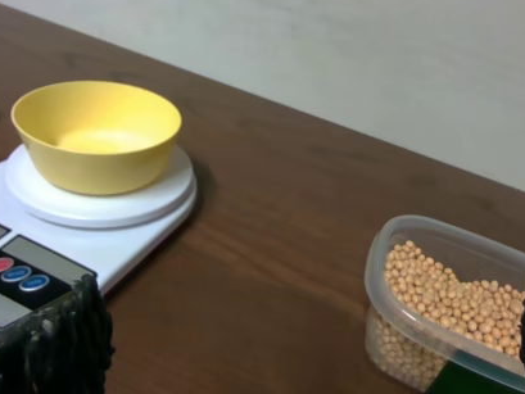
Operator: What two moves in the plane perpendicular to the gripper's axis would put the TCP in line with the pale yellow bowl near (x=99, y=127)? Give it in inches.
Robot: It's 7.1in to the left and 1.7in down in the gripper's frame.
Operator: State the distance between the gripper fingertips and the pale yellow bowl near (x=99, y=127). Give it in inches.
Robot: It's 12.8in.
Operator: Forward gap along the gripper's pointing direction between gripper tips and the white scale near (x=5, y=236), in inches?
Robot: Roughly 6.4in.
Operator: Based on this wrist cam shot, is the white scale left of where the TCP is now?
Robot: Yes.
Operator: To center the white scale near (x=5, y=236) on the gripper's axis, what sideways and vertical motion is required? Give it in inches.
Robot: To center the white scale near (x=5, y=236) on the tool axis, the gripper moves 8.1in to the left and 3.4in down.
